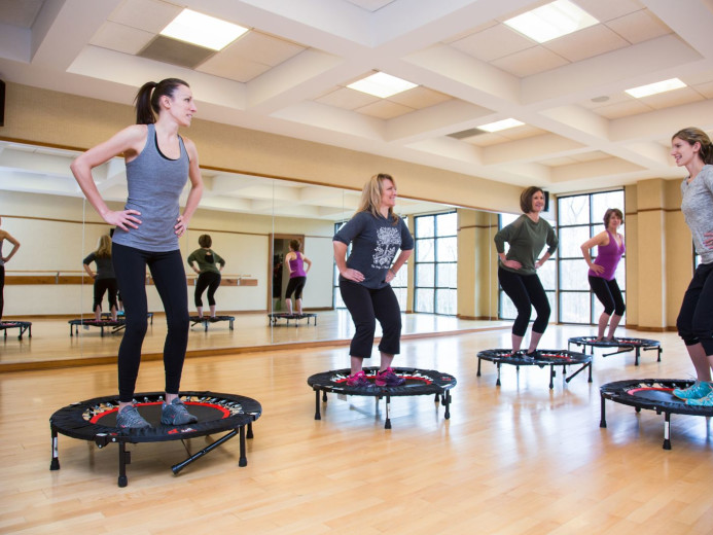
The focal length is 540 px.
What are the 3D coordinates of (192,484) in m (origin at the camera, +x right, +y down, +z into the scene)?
(-0.65, 0.86, 2.19)

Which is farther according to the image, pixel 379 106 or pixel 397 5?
pixel 379 106

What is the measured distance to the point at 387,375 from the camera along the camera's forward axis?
3.44 m

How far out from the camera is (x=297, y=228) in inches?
289

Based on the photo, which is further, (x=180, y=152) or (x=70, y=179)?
(x=70, y=179)

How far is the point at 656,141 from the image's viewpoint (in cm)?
840

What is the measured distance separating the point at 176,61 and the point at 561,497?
16.8 ft

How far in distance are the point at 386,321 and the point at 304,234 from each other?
4057mm

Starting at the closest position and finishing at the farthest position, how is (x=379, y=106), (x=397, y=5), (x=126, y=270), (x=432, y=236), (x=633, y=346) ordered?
(x=126, y=270) < (x=397, y=5) < (x=633, y=346) < (x=379, y=106) < (x=432, y=236)

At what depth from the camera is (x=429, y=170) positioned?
29.3 feet

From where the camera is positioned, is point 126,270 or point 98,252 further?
point 98,252

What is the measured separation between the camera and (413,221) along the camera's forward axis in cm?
1023

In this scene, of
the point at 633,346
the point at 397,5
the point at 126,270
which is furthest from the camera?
the point at 633,346

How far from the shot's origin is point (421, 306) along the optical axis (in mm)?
10012

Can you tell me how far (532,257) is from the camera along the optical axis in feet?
15.1

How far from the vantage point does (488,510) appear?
192 cm

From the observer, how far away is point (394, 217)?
11.9 feet

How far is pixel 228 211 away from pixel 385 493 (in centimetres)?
521

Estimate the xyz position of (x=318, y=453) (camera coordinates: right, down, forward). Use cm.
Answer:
(-18, 89, 260)

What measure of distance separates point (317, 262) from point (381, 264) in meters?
4.06

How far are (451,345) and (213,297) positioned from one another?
3.26m

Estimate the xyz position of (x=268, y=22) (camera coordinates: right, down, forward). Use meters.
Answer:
(-0.66, -1.83, 4.07)

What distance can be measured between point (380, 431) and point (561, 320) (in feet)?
31.1
